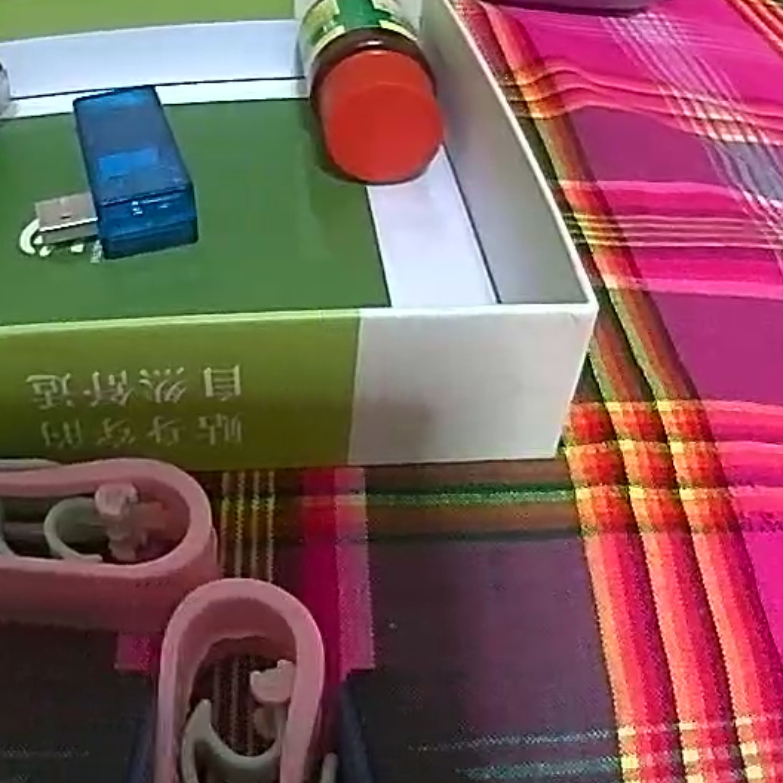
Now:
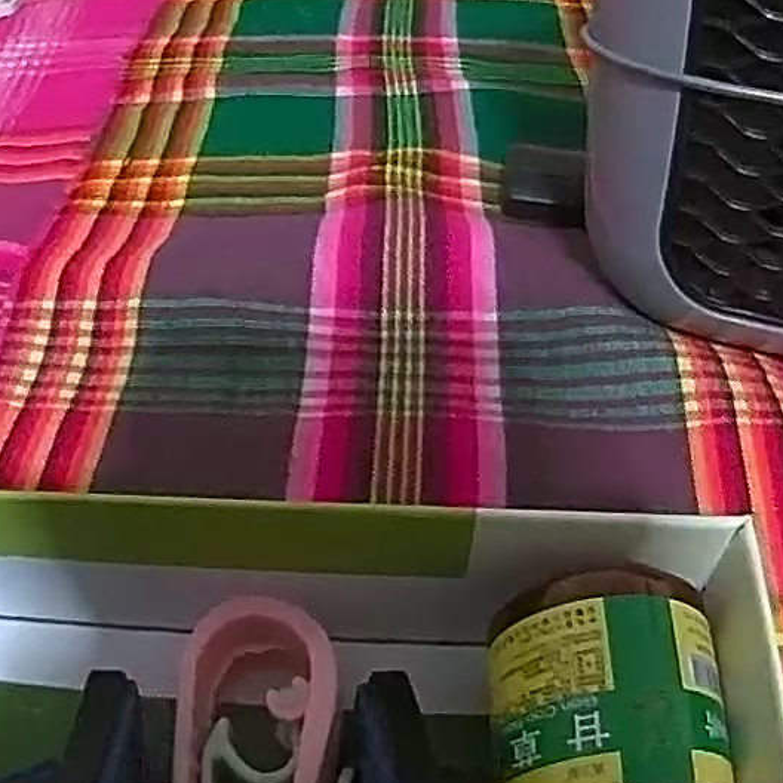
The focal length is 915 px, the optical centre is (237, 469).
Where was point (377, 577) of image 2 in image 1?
[251, 17]
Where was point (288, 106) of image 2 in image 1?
out of view
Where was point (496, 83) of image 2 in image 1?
out of view
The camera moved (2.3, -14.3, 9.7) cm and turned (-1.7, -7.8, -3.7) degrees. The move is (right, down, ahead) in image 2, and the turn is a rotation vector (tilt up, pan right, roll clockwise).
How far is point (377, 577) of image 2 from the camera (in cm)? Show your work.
Match in image 1: (251, 17)
Lens distortion: too large to triangulate
Estimated depth ≈ 12.4 cm
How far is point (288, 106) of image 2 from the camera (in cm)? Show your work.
Match in image 1: out of view, so can't triangulate
Estimated depth ≈ 24.6 cm
